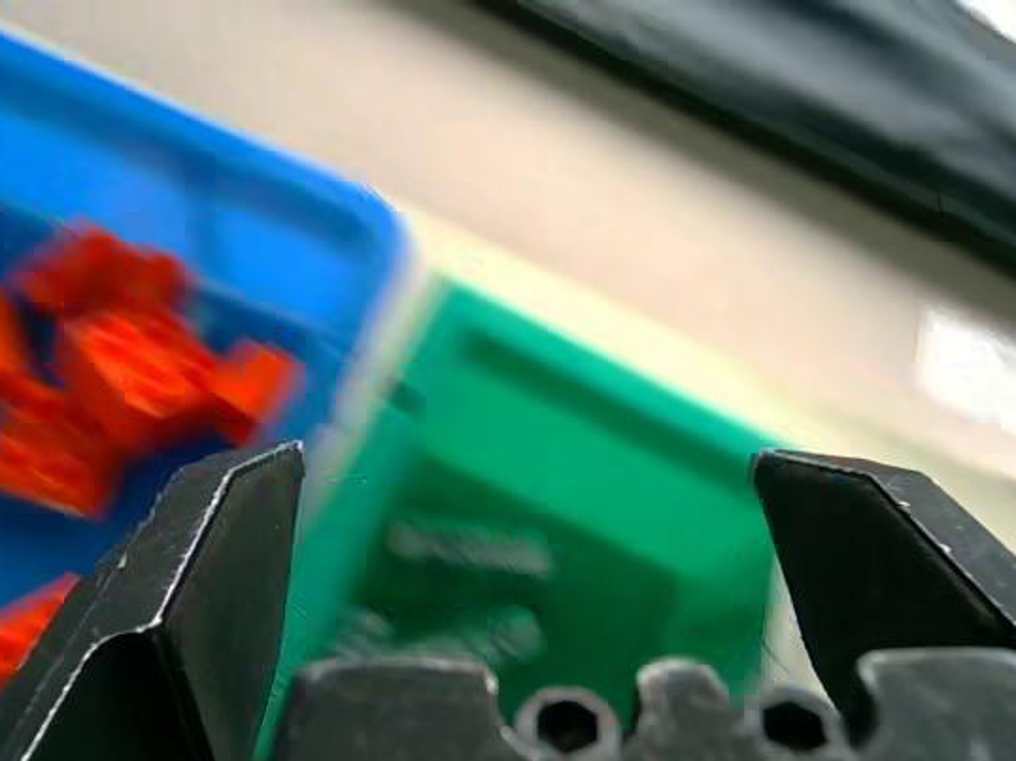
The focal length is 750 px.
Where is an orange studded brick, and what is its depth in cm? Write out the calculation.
Position in the image: (44, 452)
Edge pixels: (32, 501), (67, 397)
Apparent span = √((67 − 32)² + (501 − 397)²) = 110 px
Real span ≈ 3.3 cm
Depth = focal length × real span / apparent span = 750 × 3.3 / 110 = 22.5 cm
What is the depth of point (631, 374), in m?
0.216
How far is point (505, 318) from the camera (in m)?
0.219
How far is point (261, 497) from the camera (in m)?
0.080
